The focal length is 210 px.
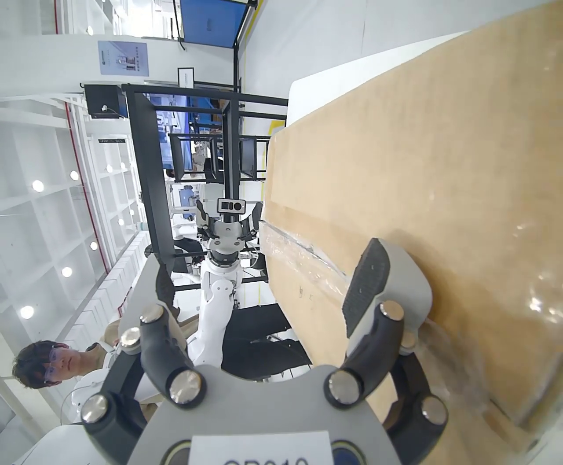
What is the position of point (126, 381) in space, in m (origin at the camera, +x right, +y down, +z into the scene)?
(-0.050, 0.049, 0.067)

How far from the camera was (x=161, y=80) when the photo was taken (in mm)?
2980

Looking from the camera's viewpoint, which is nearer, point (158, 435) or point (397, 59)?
point (158, 435)

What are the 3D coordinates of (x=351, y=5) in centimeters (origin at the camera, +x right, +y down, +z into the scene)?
(43.0, -131.5, 111.2)

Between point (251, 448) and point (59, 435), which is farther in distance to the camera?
point (59, 435)

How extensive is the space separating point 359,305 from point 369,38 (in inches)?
58.03

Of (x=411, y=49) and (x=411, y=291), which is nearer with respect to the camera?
(x=411, y=291)

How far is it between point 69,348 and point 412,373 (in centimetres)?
124.9

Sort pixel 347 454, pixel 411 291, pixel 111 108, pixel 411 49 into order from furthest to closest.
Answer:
pixel 111 108 → pixel 411 49 → pixel 411 291 → pixel 347 454

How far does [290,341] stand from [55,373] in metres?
0.94

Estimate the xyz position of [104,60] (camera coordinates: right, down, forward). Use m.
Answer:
(-2.403, -2.391, 2.686)

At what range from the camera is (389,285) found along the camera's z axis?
76 mm

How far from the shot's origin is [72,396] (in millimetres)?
456

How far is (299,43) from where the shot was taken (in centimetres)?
164.9

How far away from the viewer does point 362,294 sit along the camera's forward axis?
0.09 meters

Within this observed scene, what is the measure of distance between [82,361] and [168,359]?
1173mm

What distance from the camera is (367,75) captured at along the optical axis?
0.33 m

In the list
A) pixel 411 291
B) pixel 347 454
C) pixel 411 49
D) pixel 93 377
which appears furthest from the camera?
pixel 93 377

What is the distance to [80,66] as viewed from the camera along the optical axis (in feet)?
8.62

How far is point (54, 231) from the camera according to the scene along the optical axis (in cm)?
393.1

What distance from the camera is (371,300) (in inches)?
3.18

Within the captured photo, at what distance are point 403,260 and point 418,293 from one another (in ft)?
0.04

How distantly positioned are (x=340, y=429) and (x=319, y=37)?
6.546 feet
